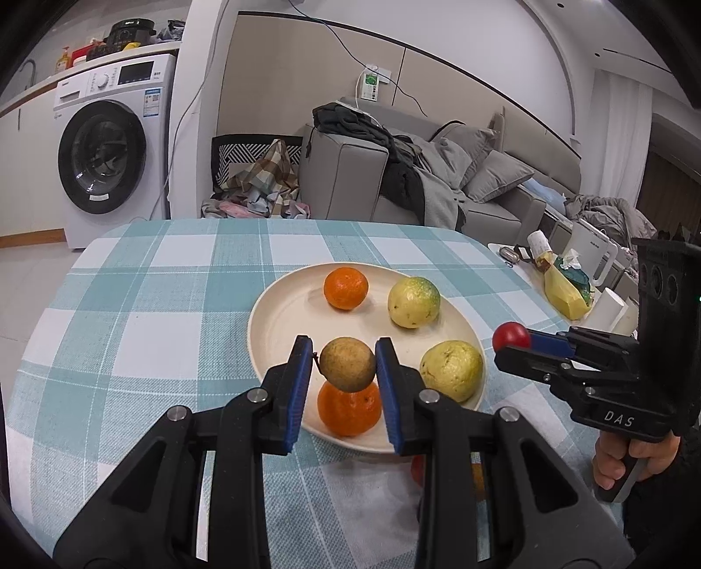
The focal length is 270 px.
Looking at the surface at (218, 425) and the round cream plate at (281, 324), what sits nearer the lens is the surface at (218, 425).
For the brownish round fruit at (347, 364) versus the teal-and-white checked cloth at (184, 307), closer to the camera is the brownish round fruit.
The surface at (404, 75) lies at roughly 51.3 in from the camera.
The estimated depth of the surface at (429, 110) from the camera is 57.8 in.
The camera is separated from the surface at (285, 293) by 9.4 in.
